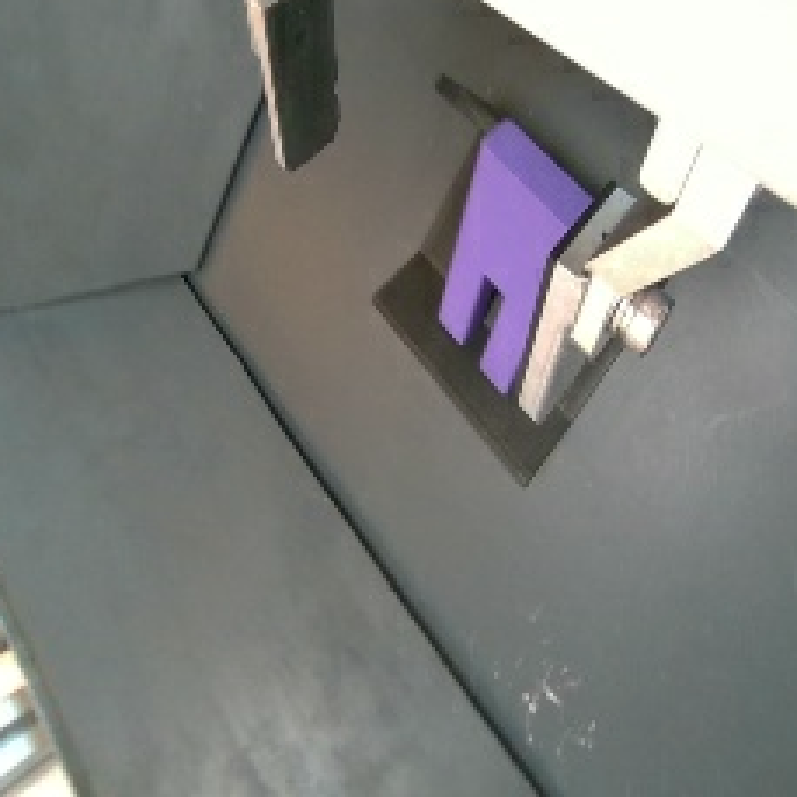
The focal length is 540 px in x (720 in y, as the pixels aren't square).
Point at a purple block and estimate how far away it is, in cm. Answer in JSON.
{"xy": [523, 203], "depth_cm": 23.3}
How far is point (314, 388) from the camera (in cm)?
40.0
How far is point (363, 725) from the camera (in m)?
0.34
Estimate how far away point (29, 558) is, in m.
0.37
